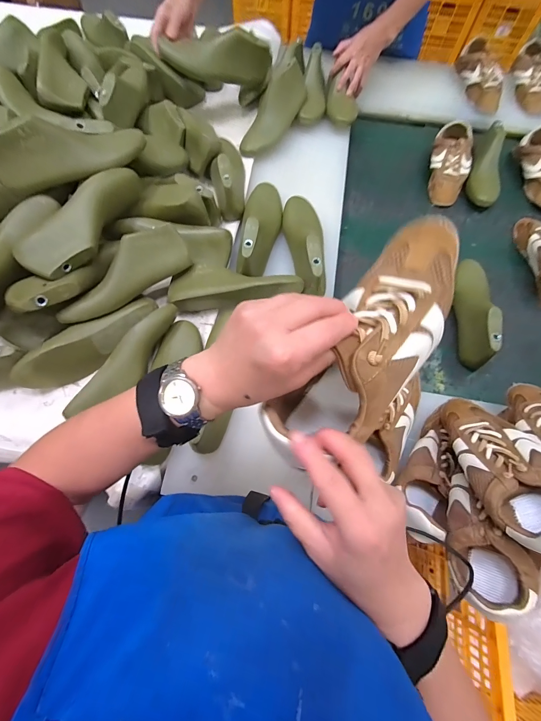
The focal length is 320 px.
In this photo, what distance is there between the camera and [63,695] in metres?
0.135

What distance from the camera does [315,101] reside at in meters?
0.837

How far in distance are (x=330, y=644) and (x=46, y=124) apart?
74.1 centimetres

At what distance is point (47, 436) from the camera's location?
269 mm

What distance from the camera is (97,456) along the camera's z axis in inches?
10.57

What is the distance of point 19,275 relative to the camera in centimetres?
53.0

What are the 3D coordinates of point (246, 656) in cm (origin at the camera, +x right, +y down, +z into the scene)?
(-1.2, 15.5, 16.5)

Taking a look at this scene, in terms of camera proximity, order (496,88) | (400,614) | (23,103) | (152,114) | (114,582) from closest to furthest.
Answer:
(114,582), (400,614), (23,103), (152,114), (496,88)

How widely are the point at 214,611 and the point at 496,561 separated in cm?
43.9

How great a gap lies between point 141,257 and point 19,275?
199 millimetres

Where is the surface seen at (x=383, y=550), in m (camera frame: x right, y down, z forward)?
(0.070, 0.118, 0.196)

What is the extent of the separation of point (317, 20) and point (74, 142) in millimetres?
870

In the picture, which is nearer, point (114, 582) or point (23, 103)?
point (114, 582)

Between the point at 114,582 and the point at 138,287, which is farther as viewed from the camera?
the point at 138,287

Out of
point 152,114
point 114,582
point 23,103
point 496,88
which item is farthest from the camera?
point 496,88

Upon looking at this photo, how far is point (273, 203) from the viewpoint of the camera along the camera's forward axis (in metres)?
0.680

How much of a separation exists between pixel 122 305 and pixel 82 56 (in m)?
0.740

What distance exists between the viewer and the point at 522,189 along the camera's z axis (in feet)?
2.852

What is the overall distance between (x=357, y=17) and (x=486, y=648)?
59.29 inches

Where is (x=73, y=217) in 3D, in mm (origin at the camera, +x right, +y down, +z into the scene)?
(-336, -244, 537)

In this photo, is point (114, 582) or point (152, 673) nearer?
point (152, 673)

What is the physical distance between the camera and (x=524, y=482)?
379 mm

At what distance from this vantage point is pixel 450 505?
1.469 feet
